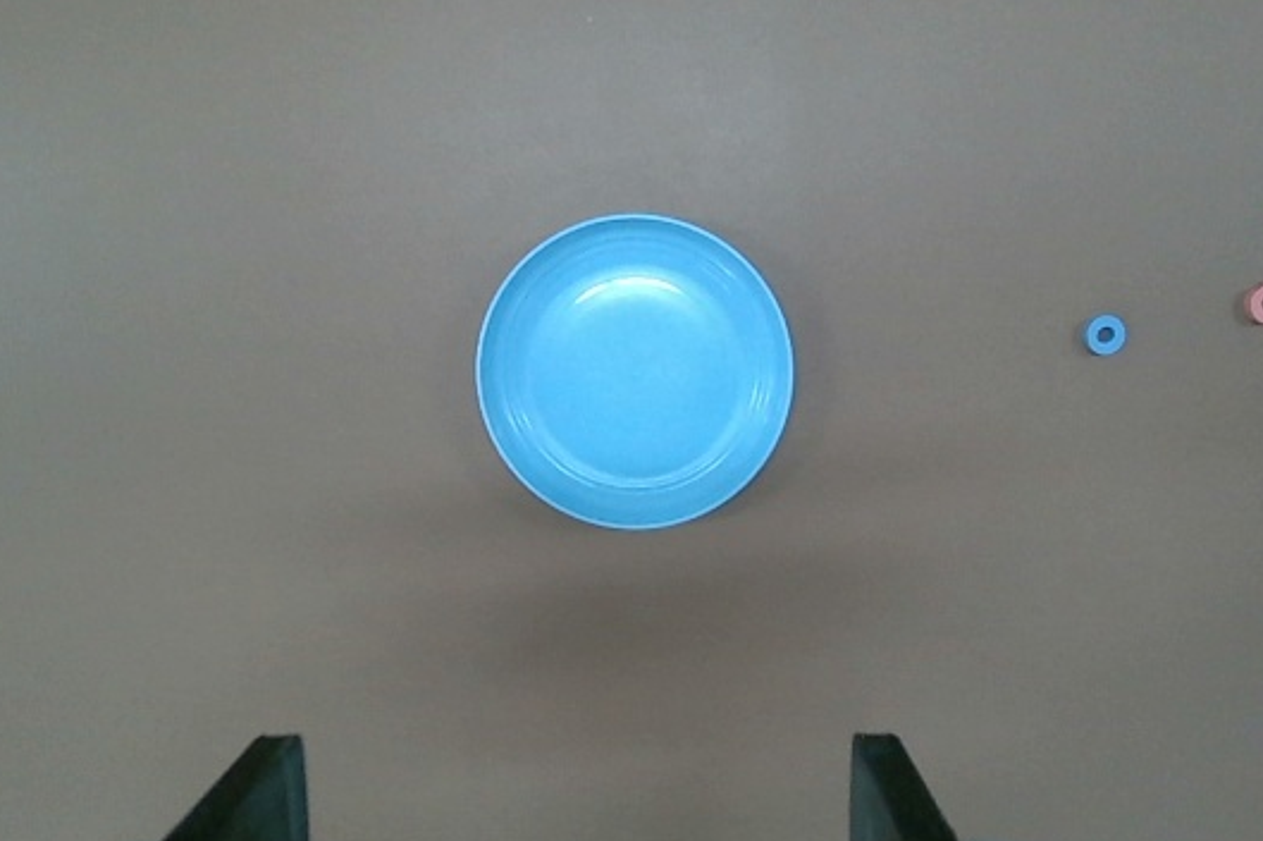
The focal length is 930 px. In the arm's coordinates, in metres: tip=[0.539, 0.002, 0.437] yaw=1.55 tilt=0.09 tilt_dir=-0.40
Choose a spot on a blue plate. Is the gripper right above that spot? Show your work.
Blue plate: pixel (636, 347)
Spot straight below the gripper: (647, 383)
Gap right in the image: about -0.007 m
Gap up in the image: about 0.022 m
Image right, in the arm's axes = (cos(yaw), sin(yaw)) = (cos(1.55), sin(1.55)) = (0.021, 1.000)
Image up, in the arm's axes = (-sin(yaw), cos(yaw)) = (-1.000, 0.021)
Move = gap right * image right + gap up * image up = -0.007 * (0.021, 1.000) + 0.022 * (-1.000, 0.021) = (-0.022, -0.007) m
Target = tip + move = (0.539, 0.002) + (-0.022, -0.007) = (0.517, -0.005) m
Distance to move = sqrt((-0.022)^2 + (-0.007)^2) = 0.023 m
Lined up (within 0.02 m)? 0.023 >= 0.02, so no
